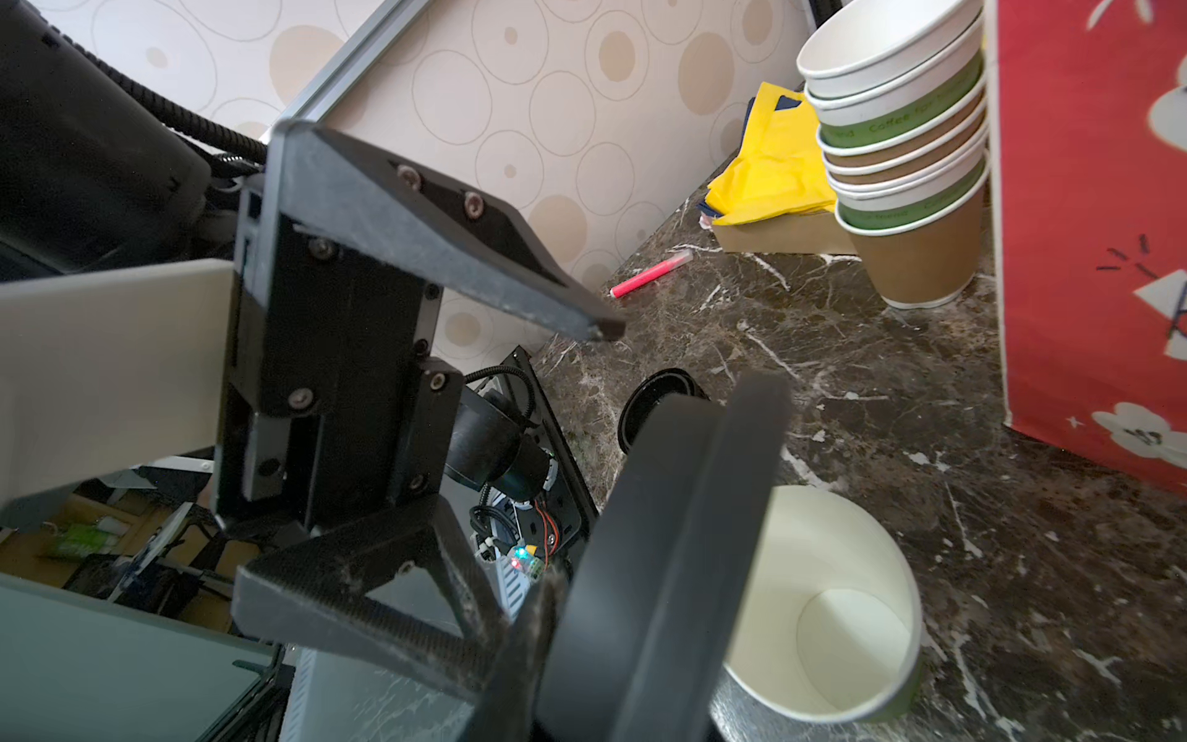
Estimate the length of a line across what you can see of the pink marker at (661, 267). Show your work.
Physical size ~ 13.0 cm
Opposite edges: (611, 294), (692, 252)
Size in the image = sqrt((692 - 611)**2 + (294 - 252)**2) = 91 px
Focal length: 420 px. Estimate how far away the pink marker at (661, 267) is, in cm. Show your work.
Distance = focal length * physical size / size in the image = 420 * 13.0 / 91 = 60.0 cm
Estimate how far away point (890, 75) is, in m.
0.217
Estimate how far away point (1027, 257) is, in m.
0.169
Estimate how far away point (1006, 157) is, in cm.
14.9
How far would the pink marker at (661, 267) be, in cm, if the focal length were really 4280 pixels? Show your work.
Distance = focal length * physical size / size in the image = 4280 * 13.0 / 91 = 611.4 cm
